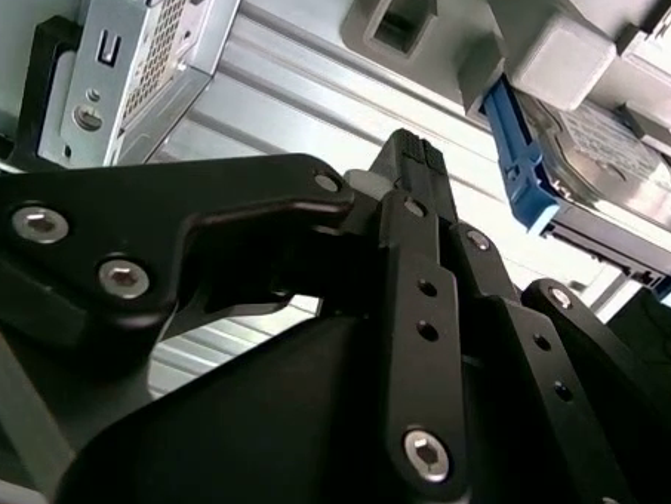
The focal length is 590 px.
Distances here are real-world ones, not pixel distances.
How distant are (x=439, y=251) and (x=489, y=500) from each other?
0.051 metres

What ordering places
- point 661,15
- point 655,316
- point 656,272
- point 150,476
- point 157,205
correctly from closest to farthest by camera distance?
point 150,476 → point 157,205 → point 656,272 → point 661,15 → point 655,316

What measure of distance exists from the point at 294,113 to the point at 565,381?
0.311 m

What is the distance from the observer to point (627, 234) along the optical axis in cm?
22.0

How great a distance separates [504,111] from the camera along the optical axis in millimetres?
279

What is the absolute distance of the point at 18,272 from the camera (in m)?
0.070

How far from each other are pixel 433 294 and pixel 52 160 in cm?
16.3

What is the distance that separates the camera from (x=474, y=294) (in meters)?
0.109

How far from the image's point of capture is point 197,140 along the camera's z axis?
39.2 centimetres

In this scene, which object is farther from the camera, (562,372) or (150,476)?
(562,372)

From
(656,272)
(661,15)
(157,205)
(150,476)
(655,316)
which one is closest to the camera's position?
(150,476)

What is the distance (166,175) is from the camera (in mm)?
95

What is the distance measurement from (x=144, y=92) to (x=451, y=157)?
196mm

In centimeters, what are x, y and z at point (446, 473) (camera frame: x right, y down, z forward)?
(1.2, 2.4, 6.6)

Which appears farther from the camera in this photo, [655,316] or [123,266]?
[655,316]

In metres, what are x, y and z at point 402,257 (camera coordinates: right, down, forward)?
(0.011, 0.001, 0.100)

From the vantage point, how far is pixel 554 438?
75 millimetres

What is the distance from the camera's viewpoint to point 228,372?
2.98 inches

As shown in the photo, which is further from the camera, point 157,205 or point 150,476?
point 157,205

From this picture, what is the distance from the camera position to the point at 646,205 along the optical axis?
23.5cm

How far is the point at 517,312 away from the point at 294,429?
0.048 metres

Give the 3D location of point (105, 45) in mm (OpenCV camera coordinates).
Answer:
(-70, -63, 178)

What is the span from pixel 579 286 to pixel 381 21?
253 millimetres
